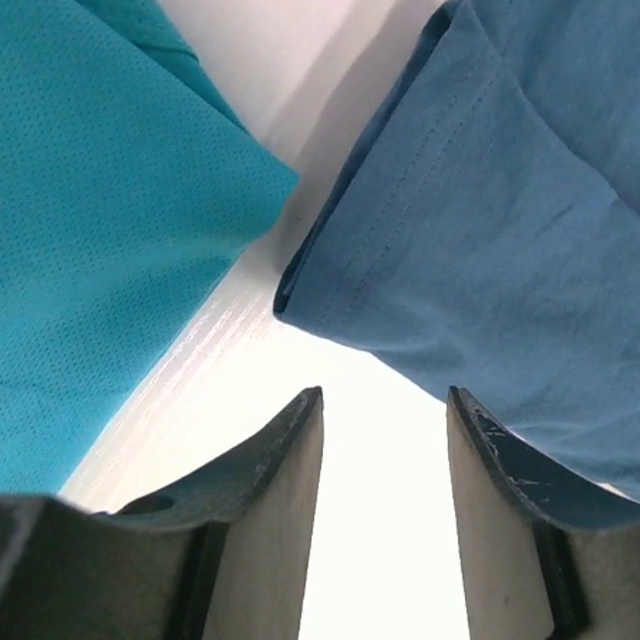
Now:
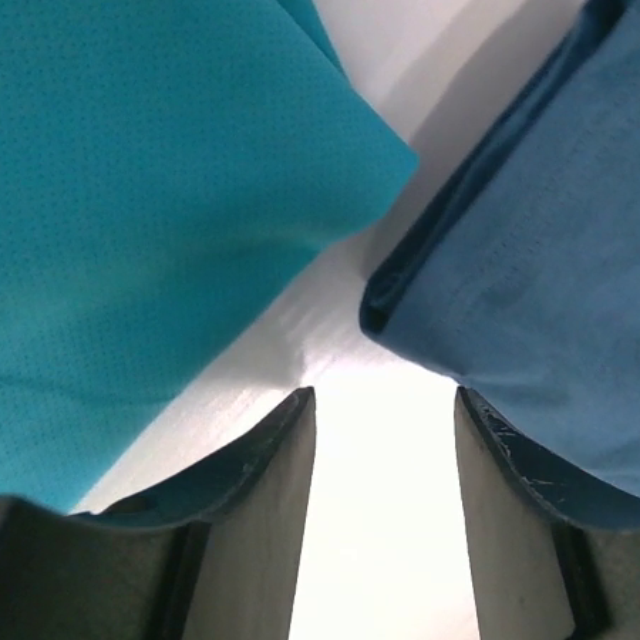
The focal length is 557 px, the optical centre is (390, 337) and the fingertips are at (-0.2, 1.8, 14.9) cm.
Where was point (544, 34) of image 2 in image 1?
[396, 58]
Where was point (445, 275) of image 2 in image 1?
[330, 259]
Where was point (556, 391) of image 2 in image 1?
[453, 353]
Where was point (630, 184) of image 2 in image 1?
[478, 168]
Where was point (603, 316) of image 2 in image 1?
[480, 283]
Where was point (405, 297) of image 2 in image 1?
[299, 282]
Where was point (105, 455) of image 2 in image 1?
[78, 441]
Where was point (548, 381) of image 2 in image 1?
[443, 345]
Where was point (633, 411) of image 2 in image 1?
[527, 366]
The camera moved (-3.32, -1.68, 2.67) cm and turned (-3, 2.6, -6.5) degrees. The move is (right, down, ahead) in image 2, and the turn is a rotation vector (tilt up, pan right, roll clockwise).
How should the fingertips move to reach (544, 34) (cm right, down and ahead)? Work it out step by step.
Match in image 1: (396, 58)
Lens distortion: small
Corrected for the turn = (396, 58) rotated by (3, -2.6, 6.5) degrees = (405, 22)
Parallax in x = 405 - 544 = -139 px
Pixels from centre = 405 - 390 = 15 px
Depth = (focal length * move right - pixels from centre * move ahead) / parallax = (557 * (-3.32) - 15 * 2.67) / (-139) = (-1849.24 - 40.05) / (-139) = -1889.29 / (-139) = 13.6 cm
Right of the camera = (x - centre x) * depth / focal length = (544 - 390) * 13.6 / 557 = 3.8 cm
Down from the camera = (y - centre y) * depth / focal length = (34 - 337) * 13.6 / 557 = -7.4 cm
Offset = (right, down, depth) - fingertips = (3.8, -7.4, 13.6) - (-0.2, 1.8, 14.9) = (4.0, -9.2, -1.3) cm
Would closing now pinch that exact spot? no
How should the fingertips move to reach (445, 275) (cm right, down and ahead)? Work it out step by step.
Match in image 1: (330, 259)
Lens distortion: small
Corrected for the turn = (330, 259) rotated by (3, -2.6, 6.5) degrees = (315, 221)
Parallax in x = 315 - 445 = -130 px
Pixels from centre = 315 - 390 = -75 px
Depth = (focal length * move right - pixels from centre * move ahead) / parallax = (557 * (-3.32) - (-75) * 2.67) / (-130) = (-1849.24 - (-200.25)) / (-130) = -1648.99 / (-130) = 12.7 cm
Right of the camera = (x - centre x) * depth / focal length = (445 - 390) * 12.7 / 557 = 1.3 cm
Down from the camera = (y - centre y) * depth / focal length = (275 - 337) * 12.7 / 557 = -1.4 cm
Offset = (right, down, depth) - fingertips = (1.3, -1.4, 12.7) - (-0.2, 1.8, 14.9) = (1.5, -3.2, -2.2) cm
Would closing now pinch that exact spot? no
